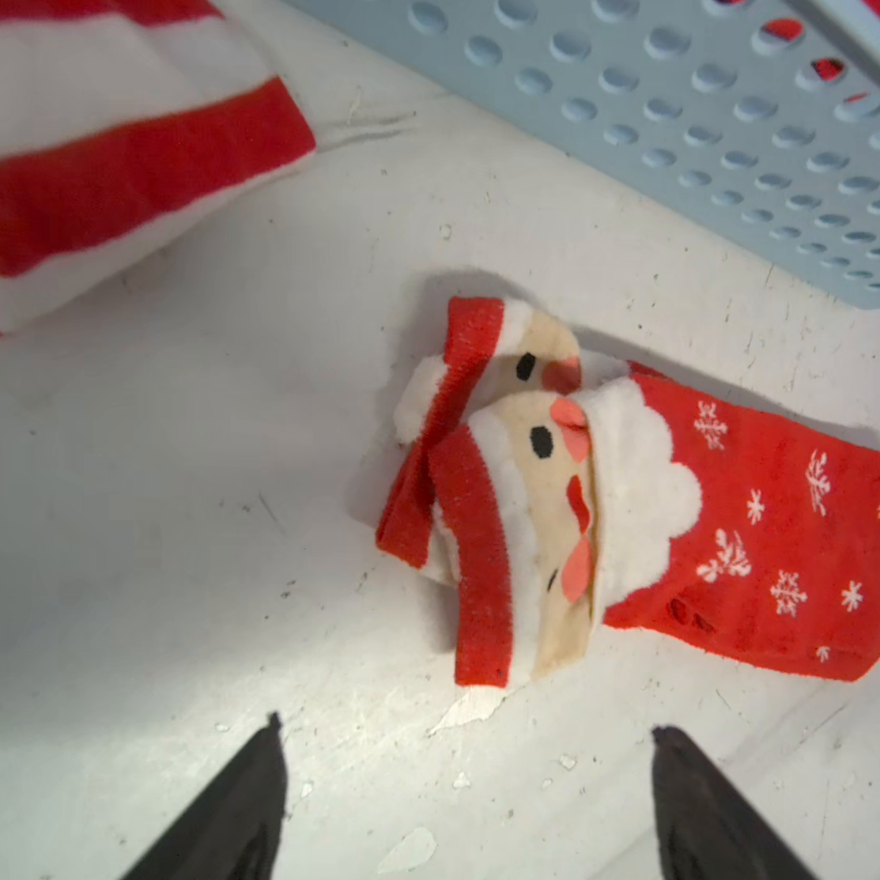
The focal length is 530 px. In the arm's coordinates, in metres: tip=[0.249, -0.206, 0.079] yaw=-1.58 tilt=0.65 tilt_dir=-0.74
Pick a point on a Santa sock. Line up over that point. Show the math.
Santa sock: at (770, 537)
Spot straight below the gripper: (380, 648)
Error right in the image: about 0.136 m
Error up in the image: about 0.023 m
Image right, in the arm's axes = (cos(yaw), sin(yaw)) = (cos(-1.58), sin(-1.58)) = (-0.009, -1.000)
Image up, in the arm's axes = (-sin(yaw), cos(yaw)) = (1.000, -0.009)
Move = error right * image right + error up * image up = 0.136 * (-0.009, -1.000) + 0.023 * (1.000, -0.009) = (0.022, -0.136) m
Target = tip + move = (0.249, -0.206) + (0.022, -0.136) = (0.271, -0.342) m
Distance to move = sqrt(0.022^2 + (-0.136)^2) = 0.138 m
Lined up to begin with (within 0.02 m)? 0.138 >= 0.02, so no
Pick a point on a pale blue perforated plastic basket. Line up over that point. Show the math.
Pale blue perforated plastic basket: at (855, 175)
Spot straight below the gripper: (380, 648)
Error right in the image: about 0.107 m
Error up in the image: about 0.118 m
Image right, in the arm's axes = (cos(yaw), sin(yaw)) = (cos(-1.58), sin(-1.58)) = (-0.009, -1.000)
Image up, in the arm's axes = (-sin(yaw), cos(yaw)) = (1.000, -0.009)
Move = error right * image right + error up * image up = 0.107 * (-0.009, -1.000) + 0.118 * (1.000, -0.009) = (0.117, -0.108) m
Target = tip + move = (0.249, -0.206) + (0.117, -0.108) = (0.366, -0.314) m
Distance to move = sqrt(0.117^2 + (-0.108)^2) = 0.159 m
Lined up to begin with (within 0.02 m)? 0.159 >= 0.02, so no
